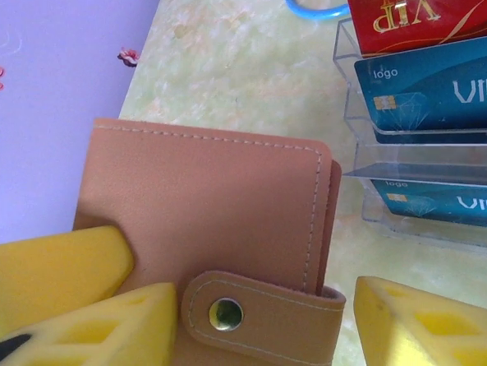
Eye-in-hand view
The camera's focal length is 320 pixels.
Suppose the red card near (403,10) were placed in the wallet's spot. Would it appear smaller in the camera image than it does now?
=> No
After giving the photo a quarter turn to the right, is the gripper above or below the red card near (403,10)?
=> Above
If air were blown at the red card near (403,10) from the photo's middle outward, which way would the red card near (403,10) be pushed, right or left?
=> Right
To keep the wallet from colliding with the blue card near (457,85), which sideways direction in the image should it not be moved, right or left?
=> Right
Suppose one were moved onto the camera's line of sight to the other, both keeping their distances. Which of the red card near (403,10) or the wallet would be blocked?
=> The red card
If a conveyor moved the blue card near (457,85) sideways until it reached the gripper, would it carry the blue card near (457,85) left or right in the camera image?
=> Left
